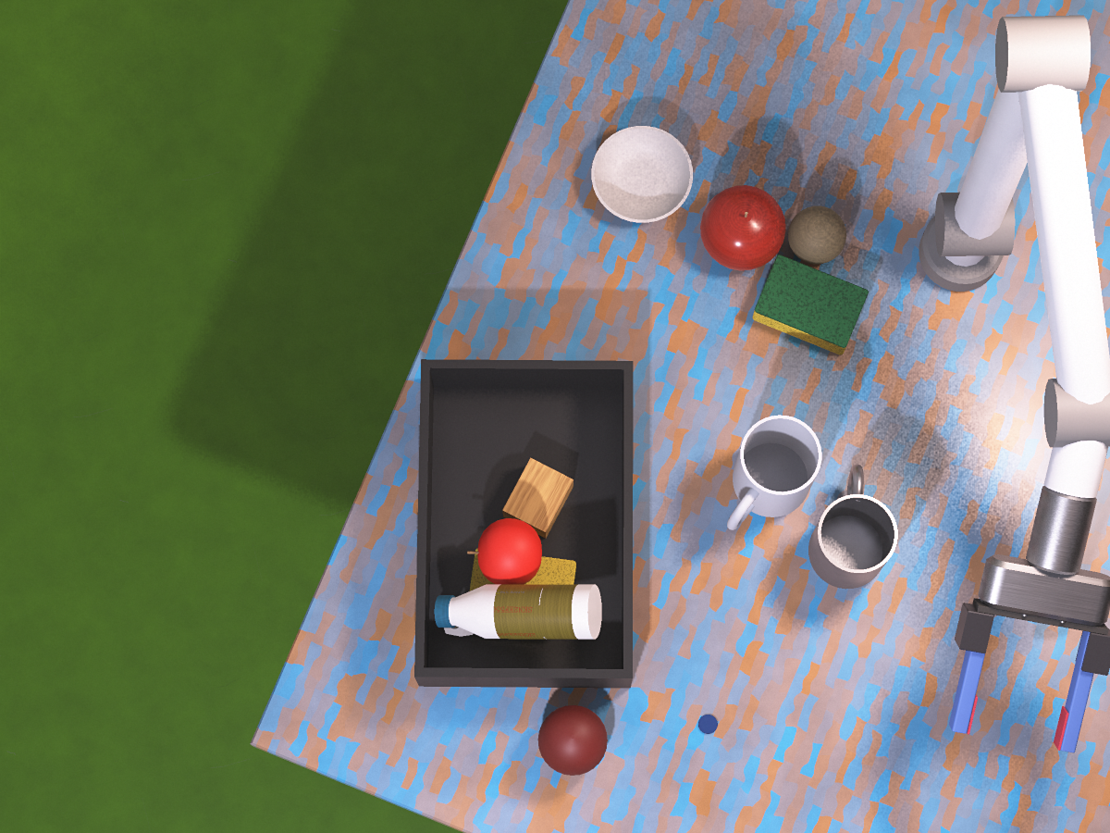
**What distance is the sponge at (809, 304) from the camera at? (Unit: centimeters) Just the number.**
242

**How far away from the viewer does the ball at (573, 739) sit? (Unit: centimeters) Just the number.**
230

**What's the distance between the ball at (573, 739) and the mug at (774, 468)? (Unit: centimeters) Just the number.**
33

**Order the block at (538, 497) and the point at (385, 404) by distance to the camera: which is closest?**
block at (538, 497)

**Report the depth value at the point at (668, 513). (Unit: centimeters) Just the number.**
241

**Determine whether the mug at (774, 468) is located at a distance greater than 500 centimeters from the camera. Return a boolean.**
False

